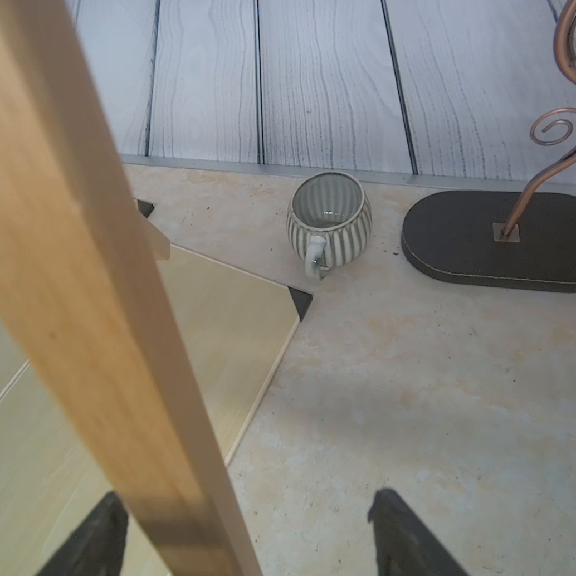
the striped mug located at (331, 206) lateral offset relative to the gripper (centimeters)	9.2 to the right
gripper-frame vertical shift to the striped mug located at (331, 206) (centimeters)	3.5 down
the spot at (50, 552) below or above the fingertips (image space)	below
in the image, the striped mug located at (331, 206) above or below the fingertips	above
